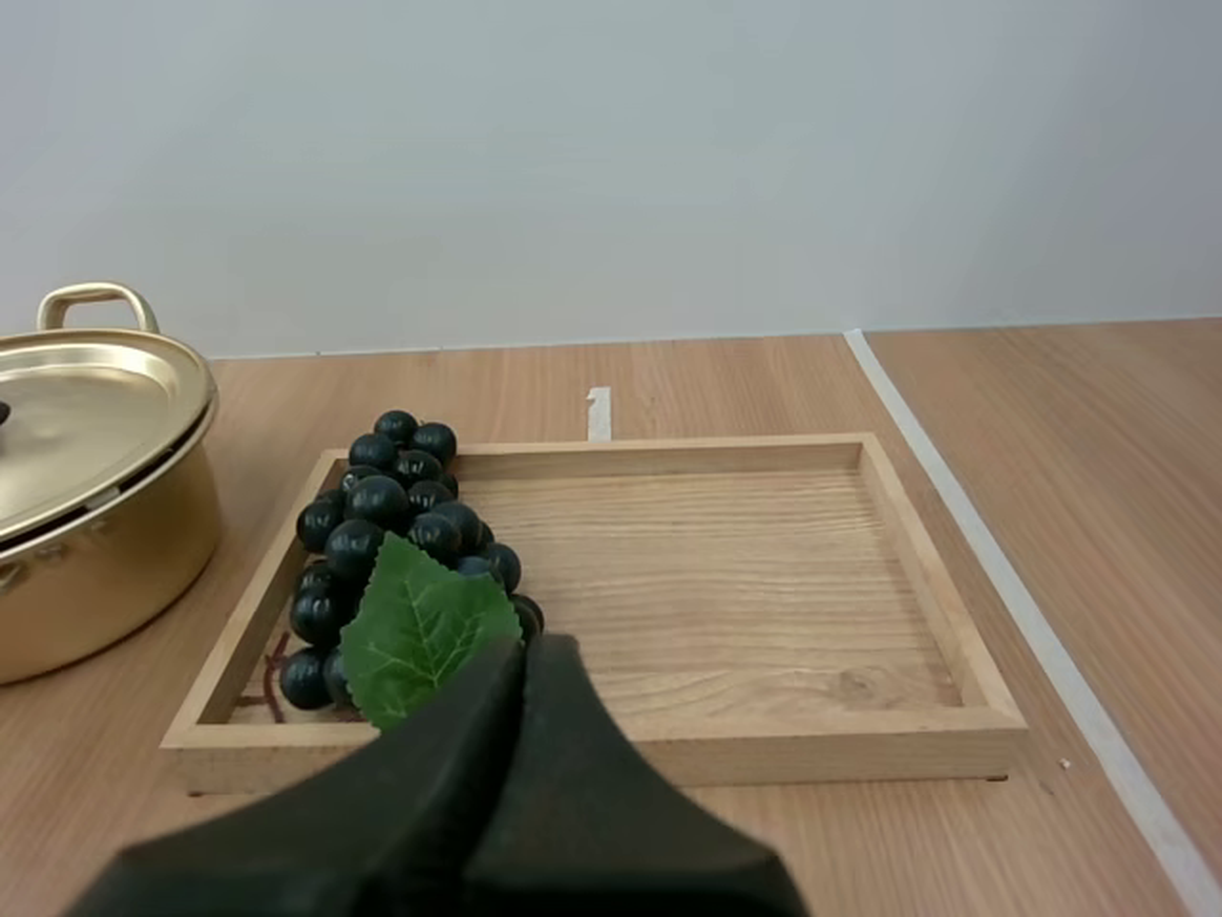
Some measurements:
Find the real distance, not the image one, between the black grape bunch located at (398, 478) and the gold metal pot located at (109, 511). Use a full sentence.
The straight-line distance between the black grape bunch located at (398, 478) and the gold metal pot located at (109, 511) is 9.9 cm.
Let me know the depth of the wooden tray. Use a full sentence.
The depth of the wooden tray is 28.1 cm.
